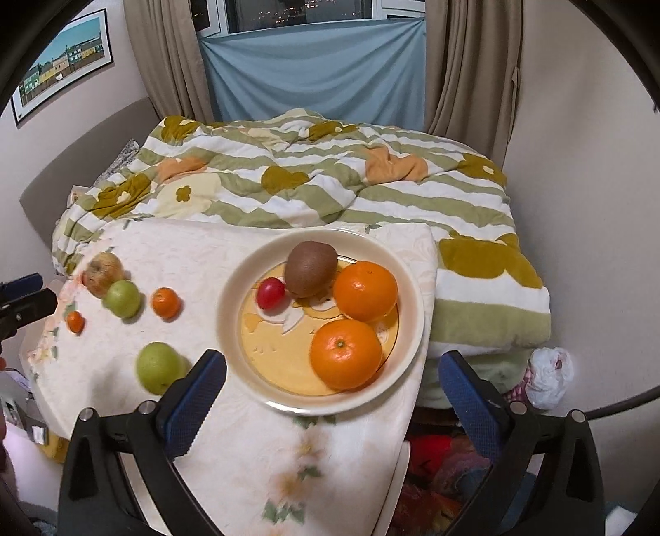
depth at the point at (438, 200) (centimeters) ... 65.5
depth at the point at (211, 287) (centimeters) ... 29.0
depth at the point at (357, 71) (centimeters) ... 100.1
